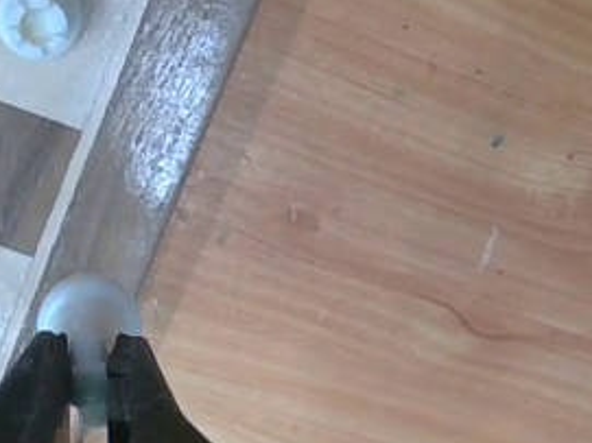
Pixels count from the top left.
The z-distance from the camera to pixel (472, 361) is 26.7 centimeters.
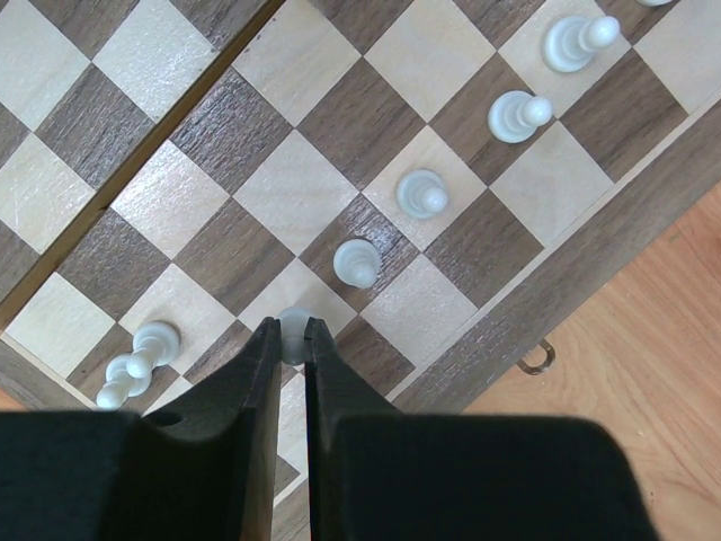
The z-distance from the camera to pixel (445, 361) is 17.8 centimeters.
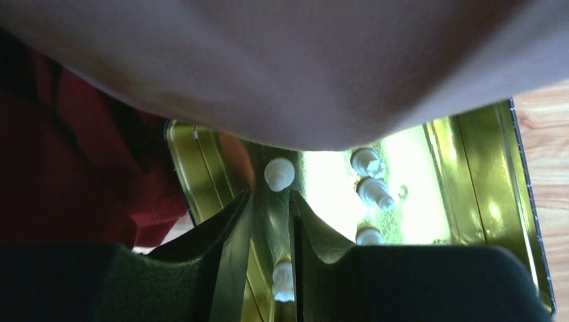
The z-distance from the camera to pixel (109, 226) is 12.5 centimeters.
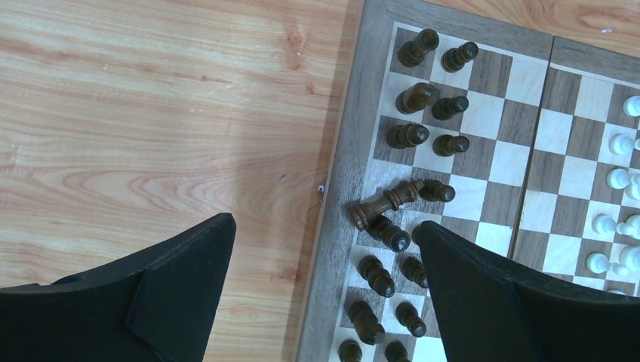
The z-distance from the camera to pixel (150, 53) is 22.4 centimeters.
